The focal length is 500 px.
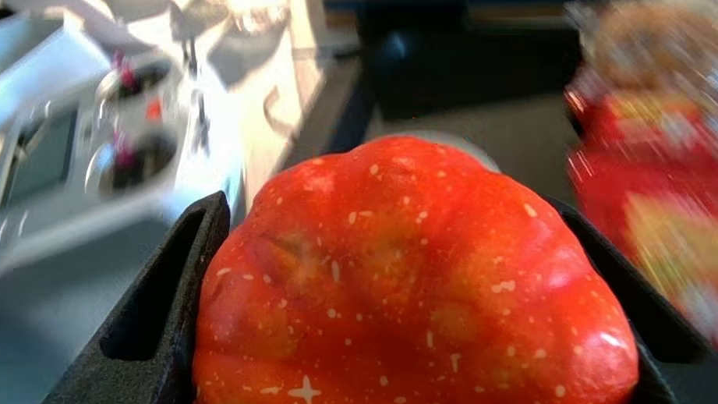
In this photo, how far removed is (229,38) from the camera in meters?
0.516

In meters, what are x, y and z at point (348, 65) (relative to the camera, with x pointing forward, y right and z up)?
(0.407, -0.009, 0.108)

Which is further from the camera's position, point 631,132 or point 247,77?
point 247,77

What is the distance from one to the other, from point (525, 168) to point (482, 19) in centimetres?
20.7

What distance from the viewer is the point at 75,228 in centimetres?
27.8

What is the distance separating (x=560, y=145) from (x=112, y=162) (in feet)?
0.959

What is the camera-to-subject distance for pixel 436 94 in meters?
0.414

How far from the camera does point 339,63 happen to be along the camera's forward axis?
41.0cm

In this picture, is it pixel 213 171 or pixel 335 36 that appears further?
pixel 335 36

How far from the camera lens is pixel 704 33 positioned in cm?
34.2

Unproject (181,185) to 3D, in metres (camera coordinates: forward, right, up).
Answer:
(0.282, -0.101, 0.009)

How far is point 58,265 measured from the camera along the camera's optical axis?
12.25 inches

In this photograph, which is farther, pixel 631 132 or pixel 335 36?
pixel 335 36

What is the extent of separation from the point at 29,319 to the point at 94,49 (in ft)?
0.939

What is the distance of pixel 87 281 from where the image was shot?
30.5cm

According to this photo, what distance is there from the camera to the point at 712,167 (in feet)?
0.966

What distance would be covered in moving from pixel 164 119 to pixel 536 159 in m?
0.245

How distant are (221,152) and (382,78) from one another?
183 millimetres

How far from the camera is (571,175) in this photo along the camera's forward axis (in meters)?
0.323

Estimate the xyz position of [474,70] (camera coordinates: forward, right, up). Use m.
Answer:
(0.428, 0.094, 0.109)

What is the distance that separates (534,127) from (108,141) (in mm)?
290
